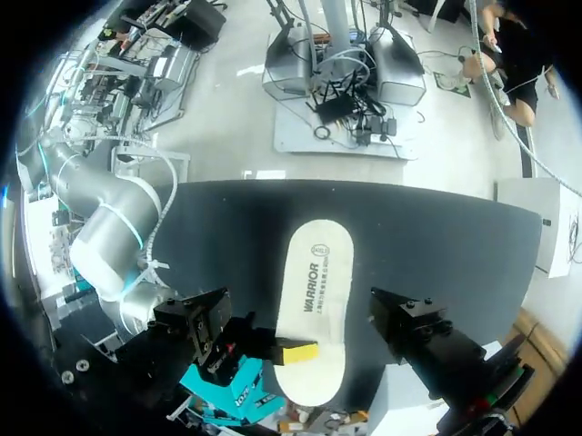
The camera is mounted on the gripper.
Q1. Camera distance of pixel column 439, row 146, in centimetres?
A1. 80.5 centimetres or so.

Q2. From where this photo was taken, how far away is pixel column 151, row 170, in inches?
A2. Maybe 54.3 inches.

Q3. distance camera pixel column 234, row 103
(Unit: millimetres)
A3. Roughly 1100 millimetres from the viewpoint.

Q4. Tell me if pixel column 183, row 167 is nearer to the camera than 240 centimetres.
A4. Yes

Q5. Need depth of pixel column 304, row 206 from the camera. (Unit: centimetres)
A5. Around 34.1 centimetres.

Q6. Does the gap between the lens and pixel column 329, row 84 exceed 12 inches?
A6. Yes

